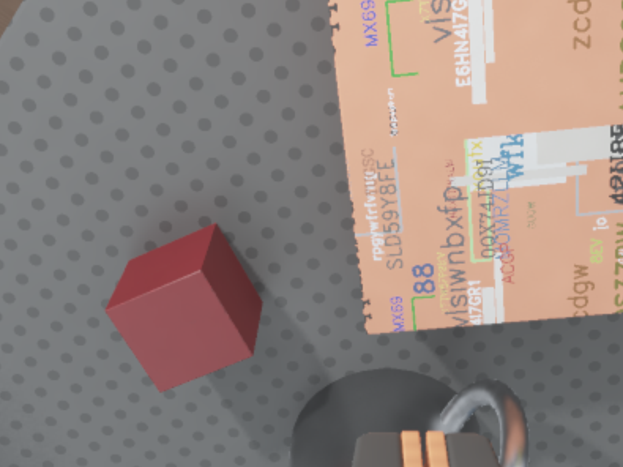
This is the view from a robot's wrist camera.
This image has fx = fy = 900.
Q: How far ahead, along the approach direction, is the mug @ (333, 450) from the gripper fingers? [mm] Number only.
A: 182
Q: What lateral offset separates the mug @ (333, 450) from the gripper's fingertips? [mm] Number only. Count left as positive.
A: 14
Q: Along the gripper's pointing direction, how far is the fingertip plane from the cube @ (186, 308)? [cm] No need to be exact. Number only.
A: 19
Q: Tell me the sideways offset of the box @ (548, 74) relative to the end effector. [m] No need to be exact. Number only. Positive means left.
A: -0.05
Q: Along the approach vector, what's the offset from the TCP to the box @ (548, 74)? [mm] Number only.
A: 183
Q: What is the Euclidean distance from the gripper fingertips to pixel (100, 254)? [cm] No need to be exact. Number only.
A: 27
